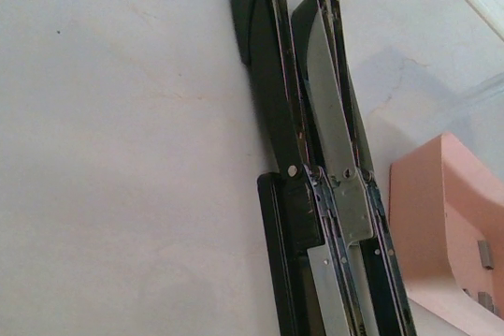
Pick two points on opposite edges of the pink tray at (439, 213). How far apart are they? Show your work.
Physical size ≈ 14.1 cm
Edges: (446, 133), (446, 320)
Apparent size = 320 - 133 = 187 px
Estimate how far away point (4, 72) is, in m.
0.15
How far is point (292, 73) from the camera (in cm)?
20.8
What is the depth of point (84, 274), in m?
0.14
